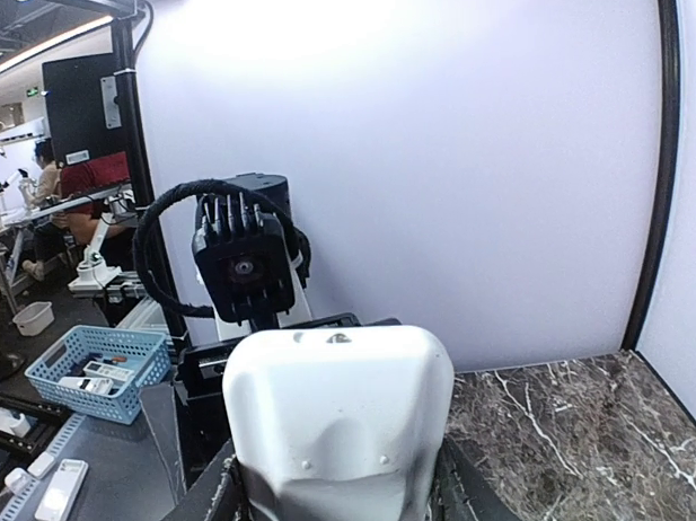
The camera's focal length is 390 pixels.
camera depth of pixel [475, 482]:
69 mm
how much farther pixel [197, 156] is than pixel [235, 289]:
461 mm
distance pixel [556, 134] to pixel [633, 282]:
391 mm
